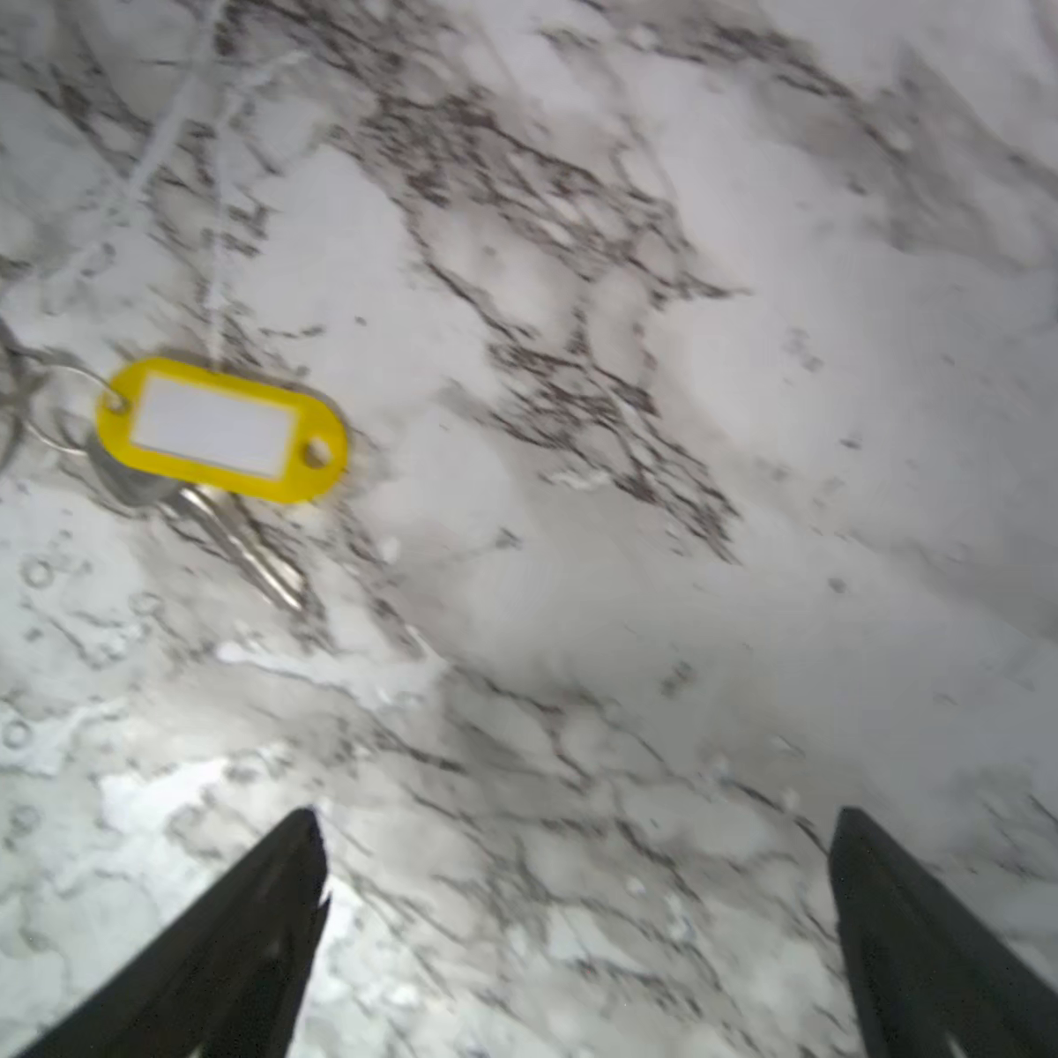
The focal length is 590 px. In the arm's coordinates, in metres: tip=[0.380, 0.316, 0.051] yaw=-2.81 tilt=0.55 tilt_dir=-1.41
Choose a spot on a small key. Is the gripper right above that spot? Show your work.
Small key: pixel (205, 504)
Going straight down, the gripper lands at: (559, 765)
Offset right in the picture ≈ -0.076 m
Offset up in the picture ≈ 0.054 m
Picture right, in the arm's axes = (cos(yaw), sin(yaw)) = (cos(-2.81), sin(-2.81)) = (-0.946, -0.326)
Picture up, in the arm's axes = (-sin(yaw), cos(yaw)) = (0.326, -0.946)
Move = offset right · picture right + offset up · picture up = -0.076 · (-0.946, -0.326) + 0.054 · (0.326, -0.946) = (0.089, -0.026) m
Target = tip + move = (0.380, 0.316) + (0.089, -0.026) = (0.469, 0.290) m
Length of the move = √(0.089² + (-0.026)²) = 0.093 m
Lined up (within 0.02 m)? 0.093 ≥ 0.02, so no
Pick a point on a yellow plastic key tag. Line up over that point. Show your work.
Yellow plastic key tag: pixel (252, 438)
Going straight down, the gripper lands at: (559, 765)
Offset right in the picture ≈ -0.066 m
Offset up in the picture ≈ 0.067 m
Picture right, in the arm's axes = (cos(yaw), sin(yaw)) = (cos(-2.81), sin(-2.81)) = (-0.946, -0.326)
Picture up, in the arm's axes = (-sin(yaw), cos(yaw)) = (0.326, -0.946)
Move = offset right · picture right + offset up · picture up = -0.066 · (-0.946, -0.326) + 0.067 · (0.326, -0.946) = (0.084, -0.042) m
Target = tip + move = (0.380, 0.316) + (0.084, -0.042) = (0.464, 0.274) m
Length of the move = √(0.084² + (-0.042)²) = 0.094 m
Already lined up (within 0.02 m)? 0.094 ≥ 0.02, so no
